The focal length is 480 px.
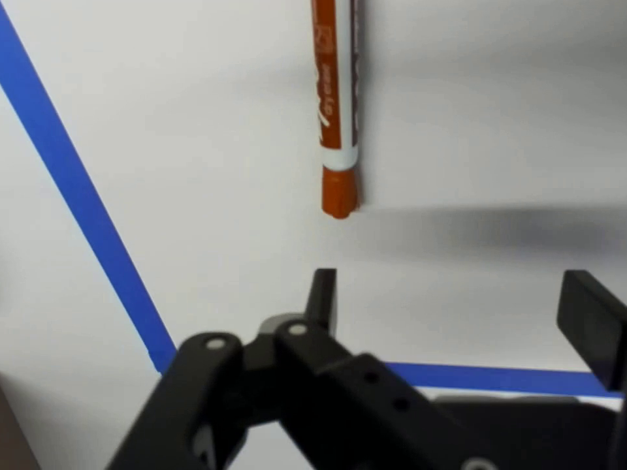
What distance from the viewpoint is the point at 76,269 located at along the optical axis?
1.041 ft

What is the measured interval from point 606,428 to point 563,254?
0.520 ft

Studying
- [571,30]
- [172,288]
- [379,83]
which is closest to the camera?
[571,30]

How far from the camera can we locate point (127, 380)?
0.386 meters

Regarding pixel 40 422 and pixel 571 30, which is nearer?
pixel 571 30

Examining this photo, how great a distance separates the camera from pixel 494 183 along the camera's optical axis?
0.692 ft

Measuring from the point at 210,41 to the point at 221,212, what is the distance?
8.8 centimetres

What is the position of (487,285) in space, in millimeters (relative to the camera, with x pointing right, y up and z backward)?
(92, -27, -246)

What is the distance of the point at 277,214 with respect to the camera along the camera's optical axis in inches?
9.93

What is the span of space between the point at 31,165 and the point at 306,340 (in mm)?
226

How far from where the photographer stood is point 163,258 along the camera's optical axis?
0.292 m

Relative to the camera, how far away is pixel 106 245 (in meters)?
0.298

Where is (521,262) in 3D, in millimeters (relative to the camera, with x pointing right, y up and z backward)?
(104, -14, -232)

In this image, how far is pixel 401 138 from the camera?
210 millimetres

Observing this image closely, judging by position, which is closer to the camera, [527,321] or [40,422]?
[527,321]

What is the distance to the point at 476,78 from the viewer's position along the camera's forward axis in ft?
0.612

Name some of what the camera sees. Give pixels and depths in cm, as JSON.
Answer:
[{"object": "label", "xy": [327, 91], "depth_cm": 19.0}]

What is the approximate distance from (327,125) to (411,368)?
0.173 meters
